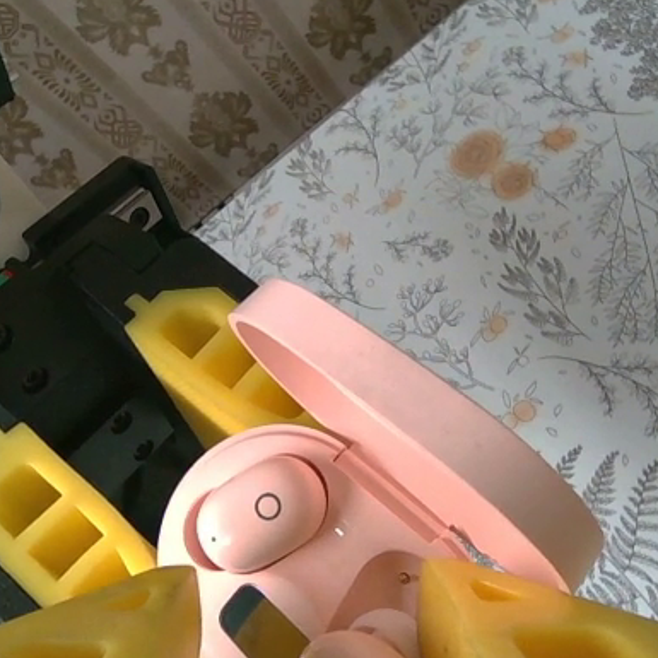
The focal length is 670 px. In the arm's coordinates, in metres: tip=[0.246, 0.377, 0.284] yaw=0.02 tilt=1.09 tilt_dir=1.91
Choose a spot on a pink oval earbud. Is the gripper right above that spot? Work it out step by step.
Pink oval earbud: at (267, 510)
Where the gripper would land: (335, 601)
Offset right in the image ≈ -0.008 m
Offset up in the image ≈ 0.013 m
Image right, in the arm's axes = (cos(yaw), sin(yaw)) = (cos(0.02), sin(0.02)) = (1.000, 0.020)
Image up, in the arm's axes = (-sin(yaw), cos(yaw)) = (-0.020, 1.000)
Move = offset right * image right + offset up * image up = -0.008 * (1.000, 0.020) + 0.013 * (-0.020, 1.000) = (-0.008, 0.013) m
Target = tip + move = (0.246, 0.377) + (-0.008, 0.013) = (0.238, 0.390) m
Length of the move = sqrt((-0.008)^2 + 0.013^2) = 0.015 m
Lined up (within 0.02 m)? 0.015 < 0.02, so yes
